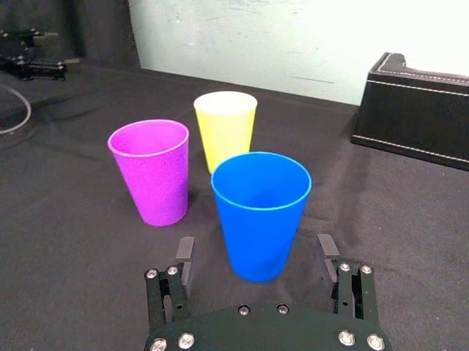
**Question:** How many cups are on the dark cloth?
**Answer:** Three cups.

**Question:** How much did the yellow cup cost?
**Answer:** I can't tell from the photo.

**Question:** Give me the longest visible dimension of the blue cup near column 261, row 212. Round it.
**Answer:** 9 cm

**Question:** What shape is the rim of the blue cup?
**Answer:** Round, like a circle.

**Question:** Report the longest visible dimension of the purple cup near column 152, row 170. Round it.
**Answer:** 9 cm

